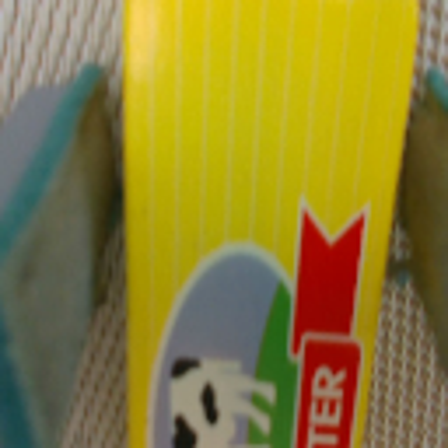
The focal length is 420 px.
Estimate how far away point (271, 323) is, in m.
0.046
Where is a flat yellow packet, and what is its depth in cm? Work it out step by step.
Location: (264, 159)
Edge pixels: (127, 224), (390, 224)
Apparent size = 390 - 127 = 263 px
Actual size ~ 2.7 cm
Depth = focal length * actual size / apparent size = 420 * 2.7 / 263 = 4.3 cm
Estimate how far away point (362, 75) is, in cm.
4.1
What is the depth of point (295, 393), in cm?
4.8
